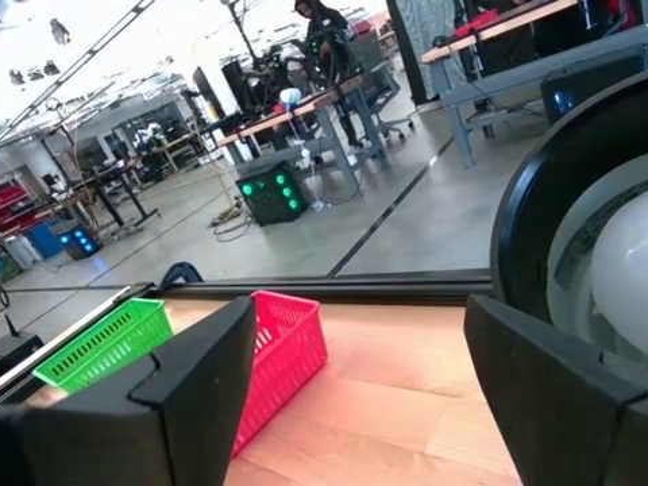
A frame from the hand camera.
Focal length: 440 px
### Measure the straight-line distance from the spot at pixel (315, 371) to the spot at pixel (639, 305).
A) 0.15 m B) 0.30 m
B

### Quick one: depth of the spot at pixel (639, 305)?
A) 0.06 m B) 0.13 m C) 0.03 m
B

### What's the range from the camera to the spot at pixel (280, 227)?
A) 5.82 m B) 2.44 m C) 3.77 m
C

### What's the camera's distance to the spot at pixel (348, 197)?
A) 1.83 m B) 3.67 m
B

### Roughly how far is the spot at pixel (348, 197) from the spot at pixel (280, 227) in the actual scene?
A) 0.99 m B) 0.64 m
B

### Depth reading at the spot at pixel (315, 371)?
A) 0.39 m B) 0.80 m
A

### Could you check if the spot at pixel (288, 70) is closer to the camera than 2 m?
A) No B) Yes
A

